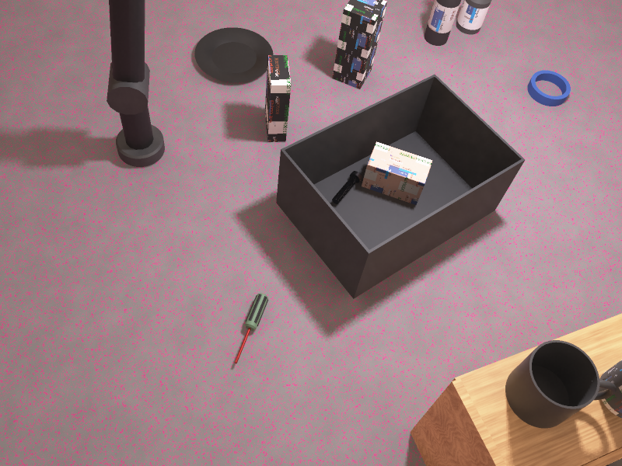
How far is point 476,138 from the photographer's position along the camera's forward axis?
4.224ft

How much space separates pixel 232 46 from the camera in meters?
1.53

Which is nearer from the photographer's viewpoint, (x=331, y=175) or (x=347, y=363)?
(x=347, y=363)

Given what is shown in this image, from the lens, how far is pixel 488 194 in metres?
1.24

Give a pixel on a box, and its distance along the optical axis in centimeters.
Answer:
(396, 173), 128.1 centimeters

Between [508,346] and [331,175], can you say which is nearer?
[508,346]

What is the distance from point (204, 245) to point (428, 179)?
497 millimetres

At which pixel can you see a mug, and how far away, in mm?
(557, 381), 883 mm

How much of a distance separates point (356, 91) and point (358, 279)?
542 mm

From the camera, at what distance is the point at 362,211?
1.32 metres

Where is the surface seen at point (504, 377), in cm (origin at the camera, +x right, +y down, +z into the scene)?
(26.7, 19.8, 88.4)

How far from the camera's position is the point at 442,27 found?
1.56m

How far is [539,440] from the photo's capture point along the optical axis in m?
0.84

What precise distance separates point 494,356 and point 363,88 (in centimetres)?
68.9

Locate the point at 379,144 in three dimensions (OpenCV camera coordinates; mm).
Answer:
(141, -182, 1318)

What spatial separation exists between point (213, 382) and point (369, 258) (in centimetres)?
34.1

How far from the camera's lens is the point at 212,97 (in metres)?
1.45

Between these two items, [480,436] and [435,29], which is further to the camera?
[435,29]

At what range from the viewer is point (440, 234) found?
123.8 centimetres

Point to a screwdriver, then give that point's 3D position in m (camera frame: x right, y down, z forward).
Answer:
(253, 318), at (-0.102, 0.152, 1.146)
